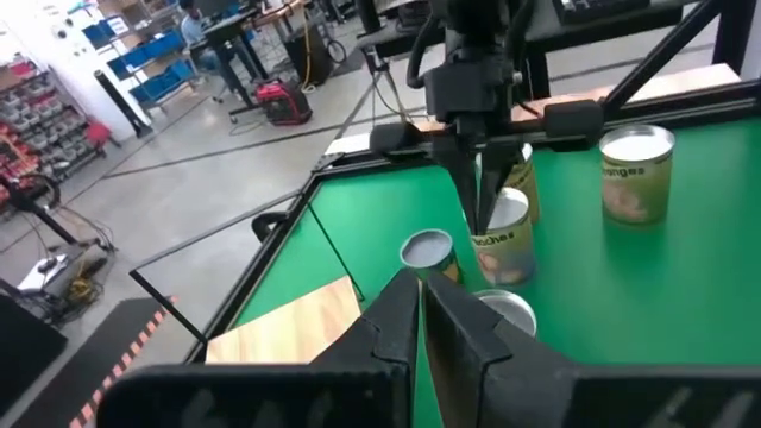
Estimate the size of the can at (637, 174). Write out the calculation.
Real span ≈ 10.8 cm
Edges: (637, 125), (637, 222)
Span in the image = 222 - 125 = 97 px
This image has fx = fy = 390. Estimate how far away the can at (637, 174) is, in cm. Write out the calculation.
Distance from the camera = focal length × real span / span in the image = 390 × 10.8 / 97 = 43.4 cm
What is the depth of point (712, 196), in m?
0.44
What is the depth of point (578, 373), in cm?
3.5
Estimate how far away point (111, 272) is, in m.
2.67
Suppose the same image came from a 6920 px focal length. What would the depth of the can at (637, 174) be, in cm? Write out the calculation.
Distance from the camera = focal length × real span / span in the image = 6920 × 10.8 / 97 = 770.5 cm
